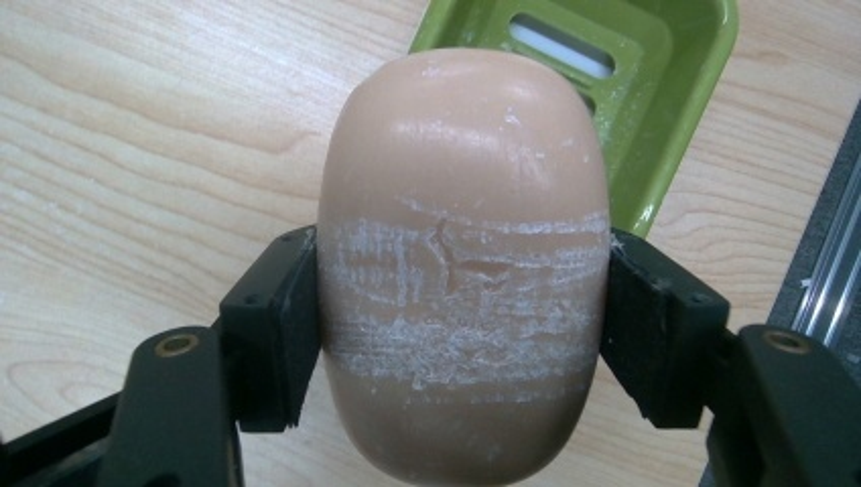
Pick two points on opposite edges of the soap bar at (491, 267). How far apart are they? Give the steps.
Actual size: about 5.3 cm
Edges: (319, 267), (606, 267)
Size in the image = 606 - 319 = 287 px
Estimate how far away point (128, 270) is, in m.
0.17
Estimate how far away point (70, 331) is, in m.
0.17
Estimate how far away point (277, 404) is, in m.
0.07
